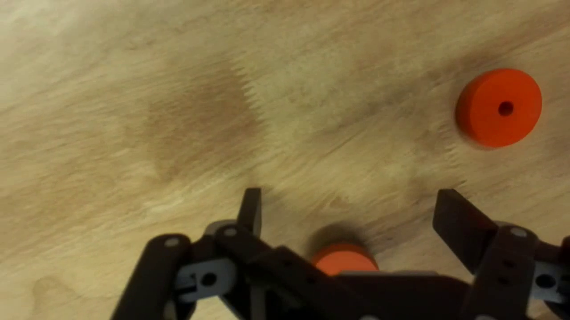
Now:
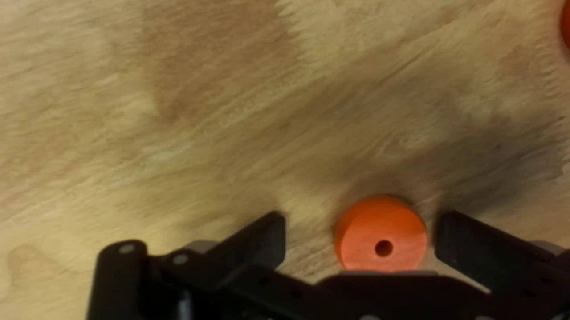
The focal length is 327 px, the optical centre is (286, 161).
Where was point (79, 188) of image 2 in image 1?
[94, 232]
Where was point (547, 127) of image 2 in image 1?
[454, 188]
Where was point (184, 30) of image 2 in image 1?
[179, 118]
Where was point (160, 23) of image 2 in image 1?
[162, 113]
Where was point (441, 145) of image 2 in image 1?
[373, 201]
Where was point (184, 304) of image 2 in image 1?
on the gripper
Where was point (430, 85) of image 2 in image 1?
[362, 157]
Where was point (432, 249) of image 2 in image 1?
on the gripper
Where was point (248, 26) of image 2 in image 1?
[226, 116]
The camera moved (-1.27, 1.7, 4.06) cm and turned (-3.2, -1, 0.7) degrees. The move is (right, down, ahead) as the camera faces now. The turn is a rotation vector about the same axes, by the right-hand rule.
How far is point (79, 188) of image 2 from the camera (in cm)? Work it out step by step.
Match in image 1: (94, 232)
Lens distortion: small
With the camera's turn undone = (94, 232) rotated by (3.2, 1, -0.7) degrees = (104, 215)
Parallax in y = 215 - 188 = 27 px
Pixels from centre = 215 - 161 = 54 px
Depth = (focal length * move down - pixels from centre * move ahead) / parallax = (327 * 1.7 - 54 * 4.06) / 27 = (555.9 - 219.24) / 27 = 336.66 / 27 = 12.5 cm
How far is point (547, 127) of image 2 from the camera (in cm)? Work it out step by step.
Match in image 1: (454, 188)
Lens distortion: small
With the camera's turn undone = (454, 188) rotated by (3.2, 1, -0.7) degrees = (461, 168)
Parallax in x = 461 - 547 = -86 px
Pixels from centre = 461 - 286 = 175 px
Depth = (focal length * move right - pixels from centre * move ahead) / parallax = (327 * (-1.27) - 175 * 4.06) / (-86) = (-415.29 - 710.5) / (-86) = -1125.79 / (-86) = 13.1 cm
